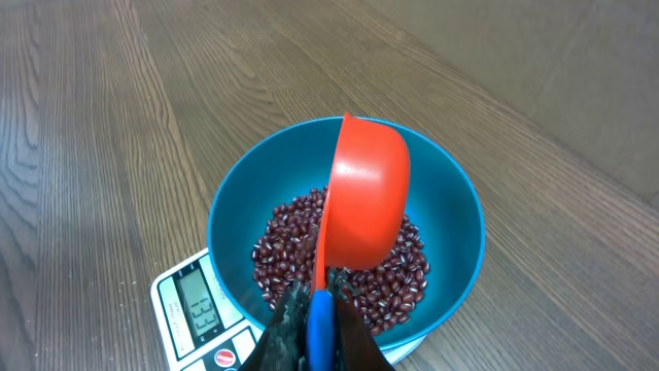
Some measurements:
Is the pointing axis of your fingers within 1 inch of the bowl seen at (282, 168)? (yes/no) no
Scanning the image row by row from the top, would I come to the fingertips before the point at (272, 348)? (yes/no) yes
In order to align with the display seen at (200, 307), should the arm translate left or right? left
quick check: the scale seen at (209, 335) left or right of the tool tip left
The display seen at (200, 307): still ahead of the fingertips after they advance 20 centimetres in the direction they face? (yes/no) no
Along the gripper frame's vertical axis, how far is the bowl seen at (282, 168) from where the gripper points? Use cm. down: 3.0 centimetres
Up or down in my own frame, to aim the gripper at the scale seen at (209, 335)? down
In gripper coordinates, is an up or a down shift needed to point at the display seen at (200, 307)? down
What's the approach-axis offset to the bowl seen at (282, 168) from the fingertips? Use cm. approx. 17.9 centimetres
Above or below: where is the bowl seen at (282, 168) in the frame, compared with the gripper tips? above
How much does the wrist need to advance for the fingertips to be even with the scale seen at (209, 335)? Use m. approx. 0.105 metres
